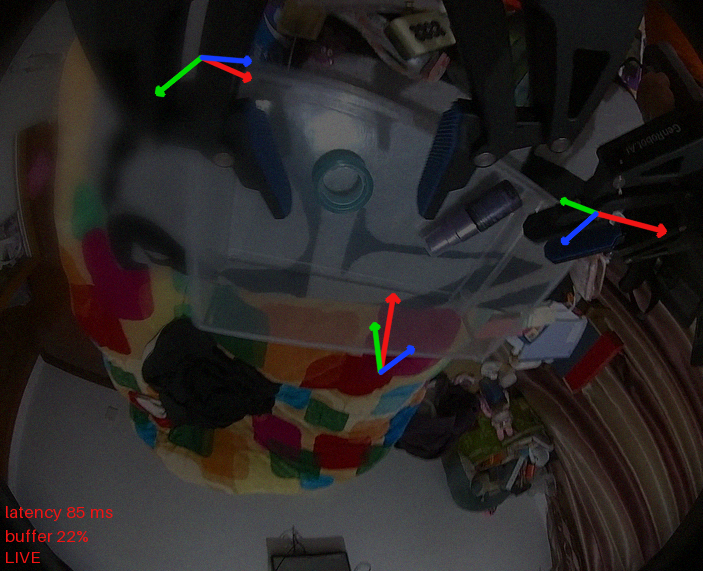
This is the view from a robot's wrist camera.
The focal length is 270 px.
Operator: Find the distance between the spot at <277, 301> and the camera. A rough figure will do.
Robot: ~20 centimetres
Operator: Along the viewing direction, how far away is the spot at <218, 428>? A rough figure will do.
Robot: ~59 centimetres
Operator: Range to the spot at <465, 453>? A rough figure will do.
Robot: ~138 centimetres
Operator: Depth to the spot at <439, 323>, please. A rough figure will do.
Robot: ~26 centimetres
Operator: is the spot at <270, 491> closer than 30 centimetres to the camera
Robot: no
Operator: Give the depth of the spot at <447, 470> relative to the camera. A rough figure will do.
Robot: ~136 centimetres
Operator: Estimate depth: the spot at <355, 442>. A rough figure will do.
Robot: ~63 centimetres
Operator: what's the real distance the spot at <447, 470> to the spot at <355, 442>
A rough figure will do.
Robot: ~123 centimetres
